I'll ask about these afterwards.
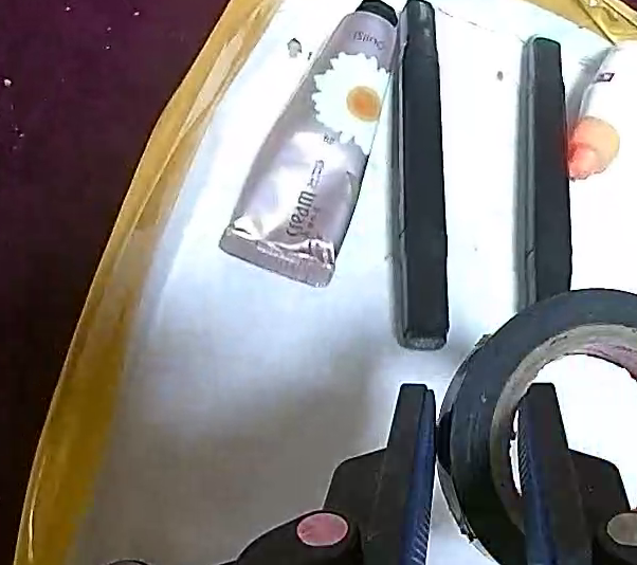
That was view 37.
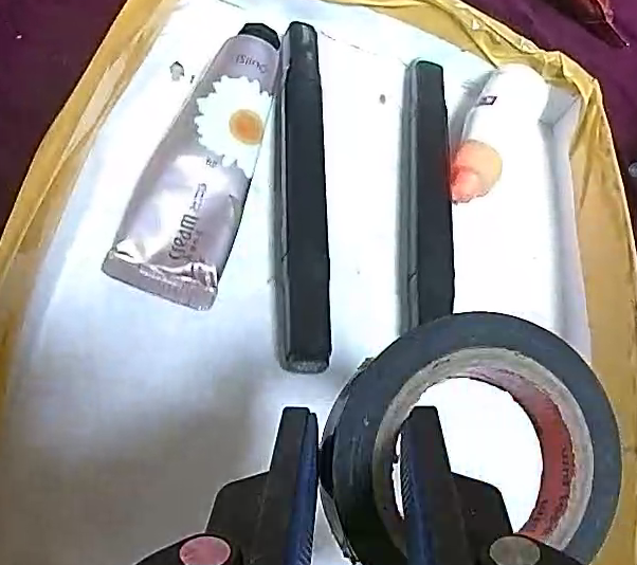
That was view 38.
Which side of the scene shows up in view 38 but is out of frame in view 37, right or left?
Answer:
right
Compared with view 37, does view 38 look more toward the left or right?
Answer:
right
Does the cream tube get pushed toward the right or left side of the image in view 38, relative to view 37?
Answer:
left
